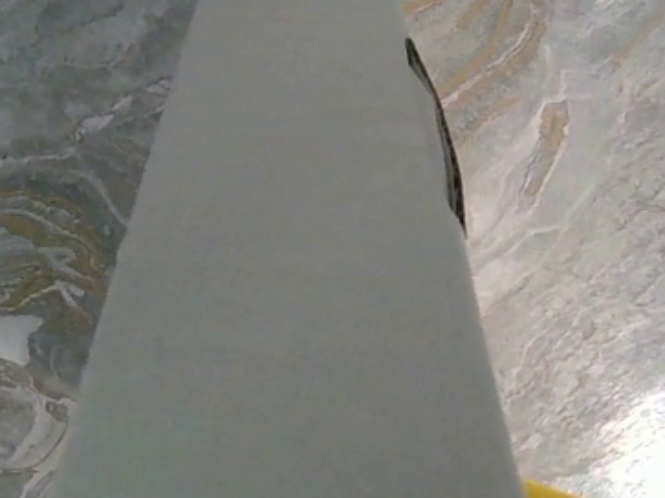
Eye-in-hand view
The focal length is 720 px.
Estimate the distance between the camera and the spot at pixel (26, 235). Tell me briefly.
6.8 inches, roughly.
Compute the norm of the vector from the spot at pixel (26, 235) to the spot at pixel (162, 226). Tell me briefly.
~4.7 inches
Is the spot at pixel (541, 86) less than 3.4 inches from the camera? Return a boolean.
False
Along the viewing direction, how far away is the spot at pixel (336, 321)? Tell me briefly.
2.4 inches from the camera.
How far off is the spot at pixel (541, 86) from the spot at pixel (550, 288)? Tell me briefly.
My estimate is 2.3 inches.
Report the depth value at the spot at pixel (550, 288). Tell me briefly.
7.3 inches, roughly.
